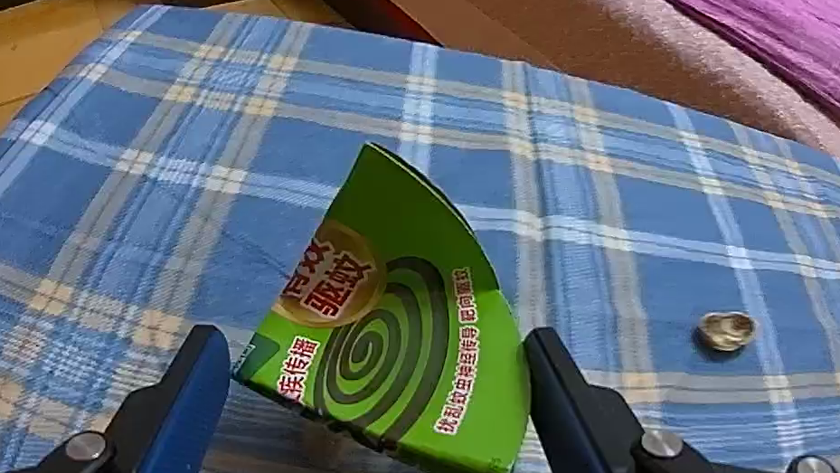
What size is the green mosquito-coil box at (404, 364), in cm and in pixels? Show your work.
Real span ≈ 5.1 cm
Edge pixels: (364, 444), (473, 229)
Span in the image = √((473 - 364)² + (444 - 229)²) = 241 px
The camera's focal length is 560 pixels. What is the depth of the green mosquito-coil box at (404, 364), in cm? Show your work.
Depth = focal length · real span / span in the image = 560 · 5.1 / 241 = 11.9 cm
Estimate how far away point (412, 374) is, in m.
0.11
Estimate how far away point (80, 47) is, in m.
1.27
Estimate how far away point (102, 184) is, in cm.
18.9
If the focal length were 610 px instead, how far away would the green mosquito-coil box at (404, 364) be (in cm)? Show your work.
Depth = focal length · real span / span in the image = 610 · 5.1 / 241 = 12.9 cm
